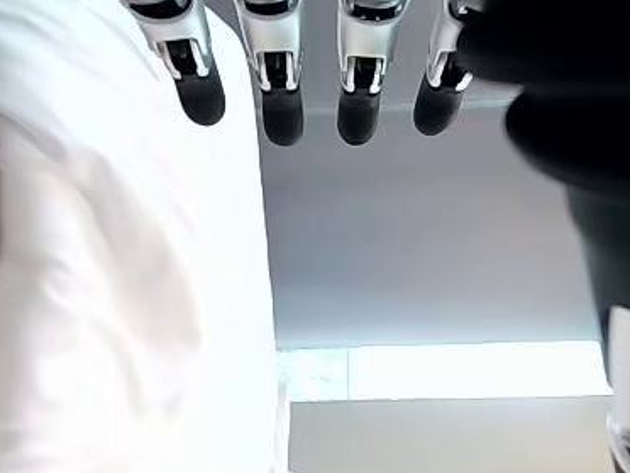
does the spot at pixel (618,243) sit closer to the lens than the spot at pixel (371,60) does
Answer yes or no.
Yes
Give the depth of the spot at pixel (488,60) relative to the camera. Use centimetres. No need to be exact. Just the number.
7
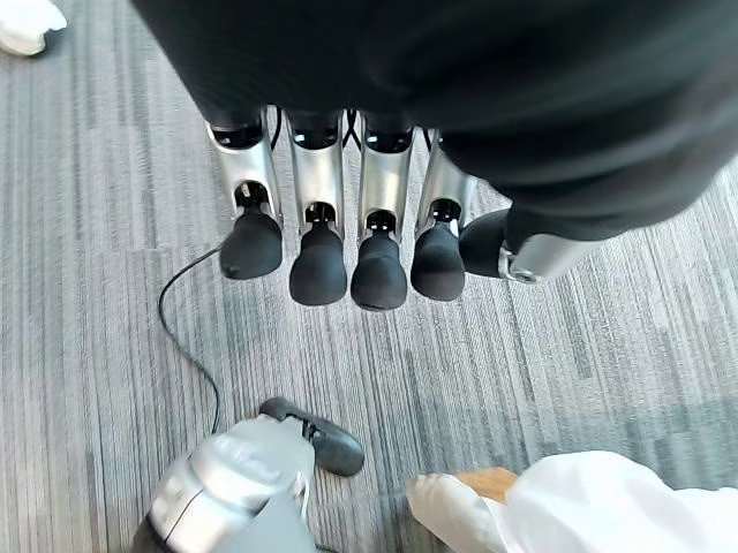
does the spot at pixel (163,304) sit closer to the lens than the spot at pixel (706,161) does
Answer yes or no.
No
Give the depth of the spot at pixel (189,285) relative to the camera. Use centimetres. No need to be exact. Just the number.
60
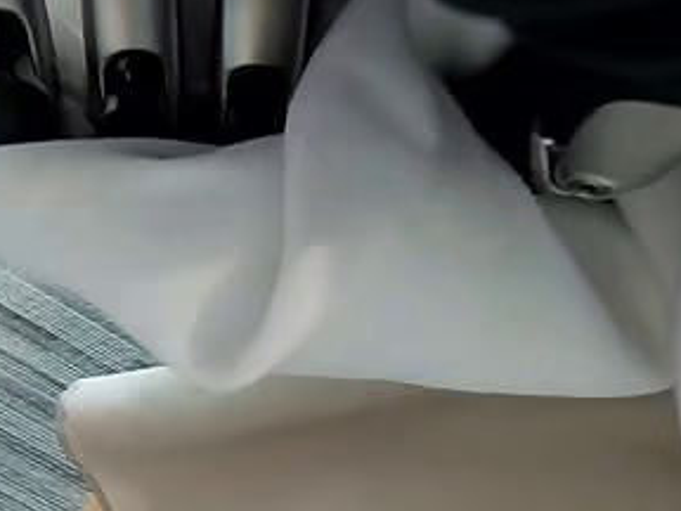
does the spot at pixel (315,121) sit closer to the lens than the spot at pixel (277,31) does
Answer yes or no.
Yes
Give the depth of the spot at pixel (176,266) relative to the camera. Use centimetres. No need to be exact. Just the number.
12
